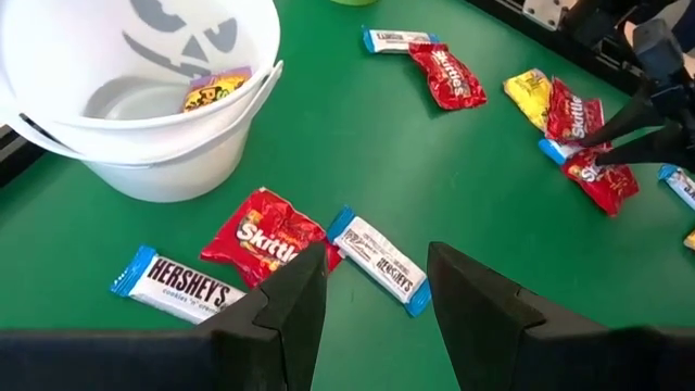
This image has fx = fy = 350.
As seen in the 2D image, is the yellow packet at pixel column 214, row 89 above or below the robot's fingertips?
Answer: In the 2D image, the yellow packet at pixel column 214, row 89 is above the robot's fingertips.
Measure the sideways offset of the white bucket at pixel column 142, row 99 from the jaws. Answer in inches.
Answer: The off-center distance of the white bucket at pixel column 142, row 99 from the gripper centerline is 7.0in left.
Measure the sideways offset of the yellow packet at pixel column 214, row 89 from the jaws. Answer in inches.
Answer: The off-center distance of the yellow packet at pixel column 214, row 89 from the gripper centerline is 4.4in left.
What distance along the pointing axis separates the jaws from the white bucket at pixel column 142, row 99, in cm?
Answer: Only counting the approach direction, the white bucket at pixel column 142, row 99 is forward of the fingertip plane by 19.3cm.
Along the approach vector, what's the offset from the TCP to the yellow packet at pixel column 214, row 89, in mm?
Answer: The gripper's remaining advance to be level with the yellow packet at pixel column 214, row 89 is 175mm.
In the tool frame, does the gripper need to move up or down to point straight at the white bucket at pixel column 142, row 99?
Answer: In the gripper frame, the vertical direction toward the white bucket at pixel column 142, row 99 is up.
